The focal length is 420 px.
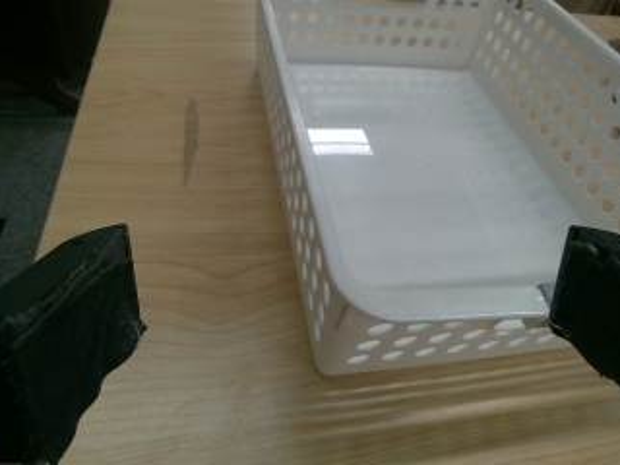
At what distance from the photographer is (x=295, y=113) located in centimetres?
17.1

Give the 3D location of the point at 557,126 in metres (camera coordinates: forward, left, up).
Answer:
(0.292, -0.170, 0.073)

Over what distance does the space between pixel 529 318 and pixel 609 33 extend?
0.534m

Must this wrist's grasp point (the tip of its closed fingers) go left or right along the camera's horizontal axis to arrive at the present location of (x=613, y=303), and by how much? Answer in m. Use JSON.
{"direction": "right", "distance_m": 0.047}

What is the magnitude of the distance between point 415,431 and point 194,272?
127 mm

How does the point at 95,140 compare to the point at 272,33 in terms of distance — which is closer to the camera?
the point at 272,33

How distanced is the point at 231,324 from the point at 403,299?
102 millimetres

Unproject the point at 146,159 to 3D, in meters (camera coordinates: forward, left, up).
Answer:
(0.258, 0.102, 0.045)

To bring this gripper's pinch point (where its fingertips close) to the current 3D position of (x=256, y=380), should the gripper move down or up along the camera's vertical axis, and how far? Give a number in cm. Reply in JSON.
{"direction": "down", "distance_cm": 5.7}

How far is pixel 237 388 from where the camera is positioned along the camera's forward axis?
0.180m

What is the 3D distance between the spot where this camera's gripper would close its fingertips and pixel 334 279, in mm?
12

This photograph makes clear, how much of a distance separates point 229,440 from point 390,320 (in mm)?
93

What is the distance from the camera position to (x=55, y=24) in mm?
1048

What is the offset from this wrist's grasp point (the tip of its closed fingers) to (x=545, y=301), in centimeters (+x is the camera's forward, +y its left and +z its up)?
(1.6, -6.5, -1.4)

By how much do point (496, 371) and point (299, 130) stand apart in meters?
0.147

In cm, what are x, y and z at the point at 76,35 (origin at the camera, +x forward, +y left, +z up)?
(109.5, 62.1, 52.3)

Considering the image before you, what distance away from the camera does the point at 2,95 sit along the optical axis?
1.189 metres

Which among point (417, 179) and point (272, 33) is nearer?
point (272, 33)

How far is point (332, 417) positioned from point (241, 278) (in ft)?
0.263

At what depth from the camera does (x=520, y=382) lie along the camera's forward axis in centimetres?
20.1

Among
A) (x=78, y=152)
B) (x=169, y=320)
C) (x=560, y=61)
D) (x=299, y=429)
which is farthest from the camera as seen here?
(x=560, y=61)

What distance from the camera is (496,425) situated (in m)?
0.187

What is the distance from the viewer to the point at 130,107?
0.288 metres

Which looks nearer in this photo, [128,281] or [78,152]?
[128,281]

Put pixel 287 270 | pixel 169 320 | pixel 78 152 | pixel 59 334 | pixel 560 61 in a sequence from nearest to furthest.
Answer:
pixel 59 334 → pixel 169 320 → pixel 287 270 → pixel 78 152 → pixel 560 61

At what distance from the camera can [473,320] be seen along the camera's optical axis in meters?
0.125

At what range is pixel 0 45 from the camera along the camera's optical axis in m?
1.076
